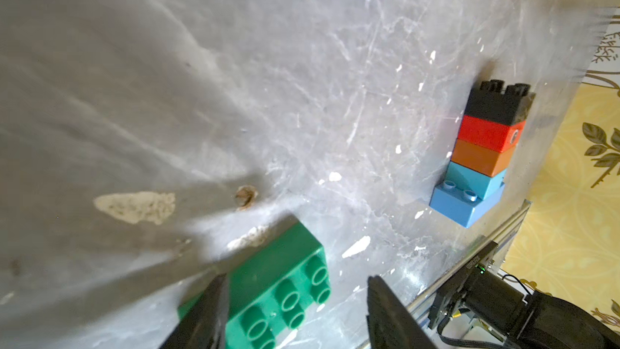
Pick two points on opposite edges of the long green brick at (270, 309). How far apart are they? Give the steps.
True size ≈ 3.6 cm
Opposite edges: (234, 270), (290, 331)
Size in pixels = √((290 - 234)² + (331 - 270)²) = 83 px
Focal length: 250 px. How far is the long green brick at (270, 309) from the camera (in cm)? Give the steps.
Distance = focal length × true size / size in pixels = 250 × 3.6 / 83 = 10.8 cm
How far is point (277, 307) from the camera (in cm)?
10.8
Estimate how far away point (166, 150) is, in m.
0.079
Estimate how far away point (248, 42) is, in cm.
8.2
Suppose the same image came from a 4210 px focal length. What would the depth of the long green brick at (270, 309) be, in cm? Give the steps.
Distance = focal length × true size / size in pixels = 4210 × 3.6 / 83 = 182.6 cm
